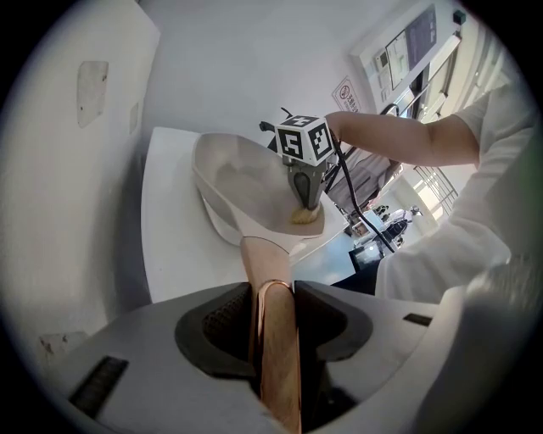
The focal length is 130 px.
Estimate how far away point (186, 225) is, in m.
0.166
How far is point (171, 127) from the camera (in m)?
0.262
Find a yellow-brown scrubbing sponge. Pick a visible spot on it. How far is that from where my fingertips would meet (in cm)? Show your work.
Where the fingertips would meet: pixel (282, 275), depth ≈ 11.0 cm
Yellow-brown scrubbing sponge: pixel (304, 216), depth ≈ 29.3 cm
Ahead = object depth - fingertip depth = 29.3 - 11.0 = 18.3 cm
Right of the fingertips ≈ 6.3 cm
Down from the fingertips ≈ -5.4 cm
Total distance = sqrt(ahead^2 + right^2 + down^2) = sqrt(18.3^2 + 6.3^2 + (-5.4)^2) = 20.1 cm
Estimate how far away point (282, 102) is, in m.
0.361
